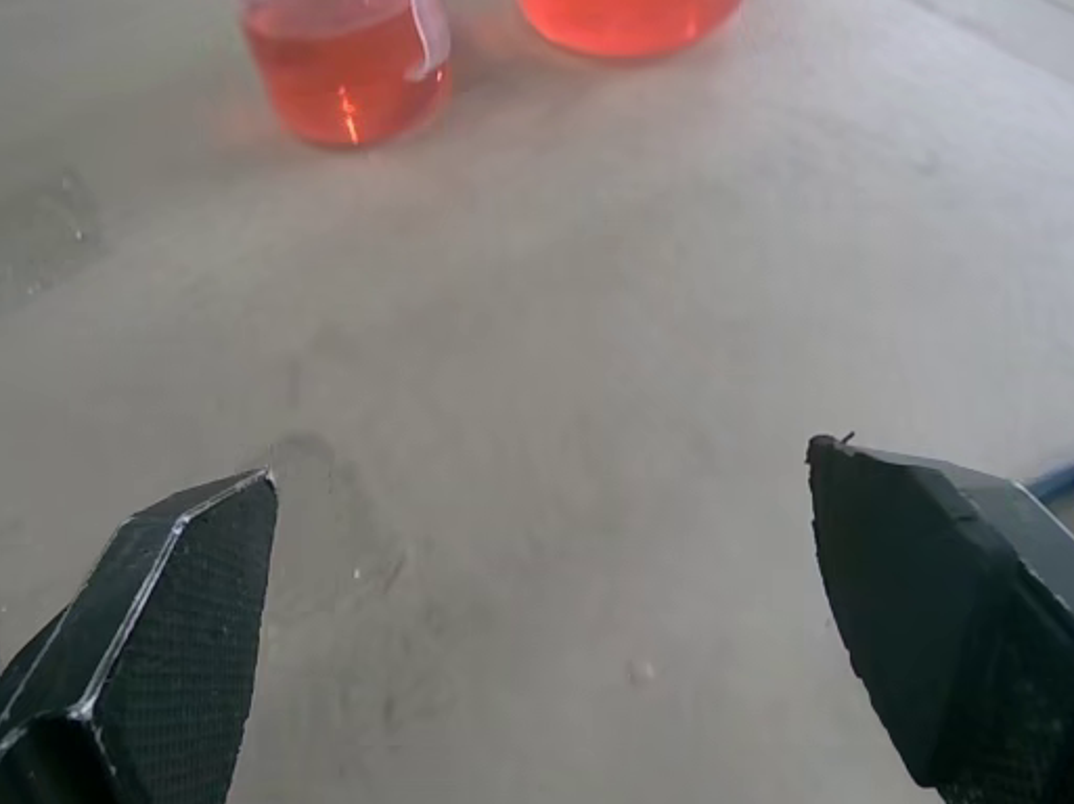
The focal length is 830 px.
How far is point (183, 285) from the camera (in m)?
0.249
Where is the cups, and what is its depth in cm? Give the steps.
Pixel: (348, 36)
Opposite edges: (250, 45), (446, 45)
Apparent span = 446 - 250 = 196 px
Real span: about 6.2 cm
Distance from the camera = focal length * real span / apparent span = 830 * 6.2 / 196 = 26.3 cm
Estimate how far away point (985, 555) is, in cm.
6.8
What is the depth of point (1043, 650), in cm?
6.3
